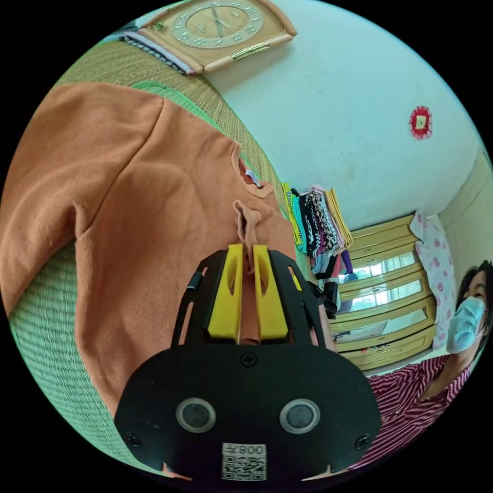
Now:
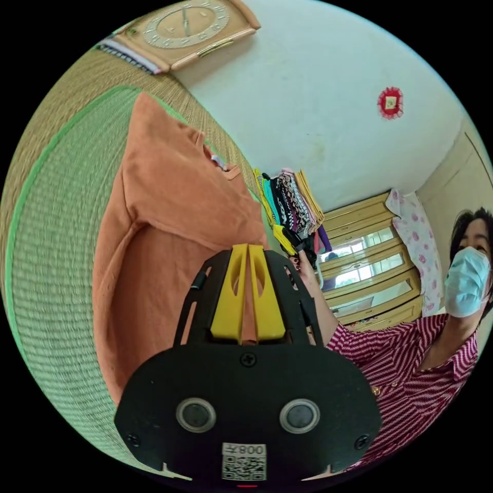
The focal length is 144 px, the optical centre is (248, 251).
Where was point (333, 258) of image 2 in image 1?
[352, 280]
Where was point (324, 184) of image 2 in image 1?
[351, 203]
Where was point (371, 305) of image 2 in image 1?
[383, 331]
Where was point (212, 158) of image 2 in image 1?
[247, 173]
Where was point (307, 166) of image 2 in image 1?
[337, 184]
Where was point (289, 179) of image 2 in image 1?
[319, 198]
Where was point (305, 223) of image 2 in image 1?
[332, 245]
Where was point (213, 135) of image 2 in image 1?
[246, 147]
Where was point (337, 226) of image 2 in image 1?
[360, 246]
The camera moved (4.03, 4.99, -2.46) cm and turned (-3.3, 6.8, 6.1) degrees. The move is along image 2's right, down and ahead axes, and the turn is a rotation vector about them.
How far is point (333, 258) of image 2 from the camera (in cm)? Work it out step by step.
Match in image 1: (352, 280)
Lens distortion: too large to triangulate
Depth ≈ 191.2 cm
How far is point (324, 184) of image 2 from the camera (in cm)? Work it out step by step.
Match in image 1: (351, 203)
Lens distortion: too large to triangulate
Depth ≈ 135.4 cm
